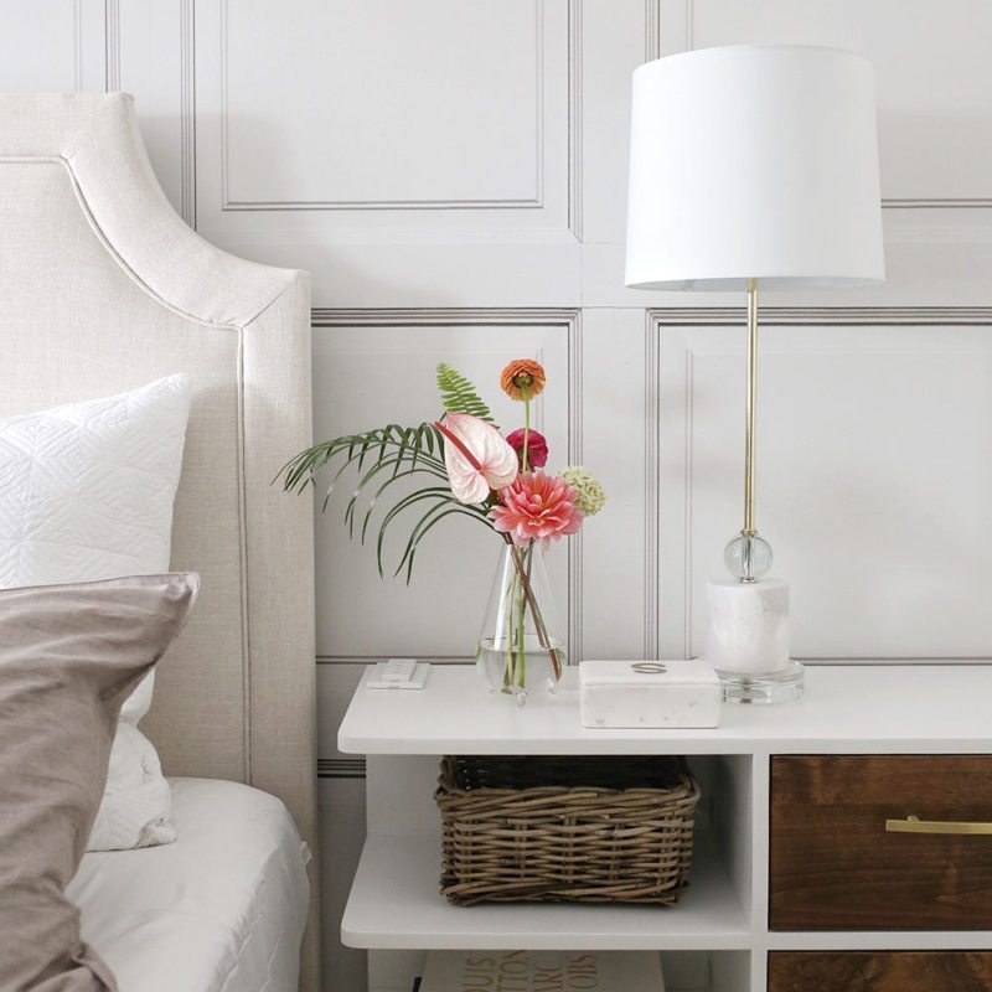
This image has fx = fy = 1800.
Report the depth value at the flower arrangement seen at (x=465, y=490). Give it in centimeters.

194 centimeters.

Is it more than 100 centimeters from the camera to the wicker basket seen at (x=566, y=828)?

Yes.

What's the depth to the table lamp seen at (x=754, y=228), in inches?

Its depth is about 74 inches.

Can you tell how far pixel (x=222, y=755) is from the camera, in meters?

Approximately 2.12 meters.

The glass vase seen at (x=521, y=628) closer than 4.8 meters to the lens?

Yes.

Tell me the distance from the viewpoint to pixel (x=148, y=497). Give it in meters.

Looks like 1.97 meters.

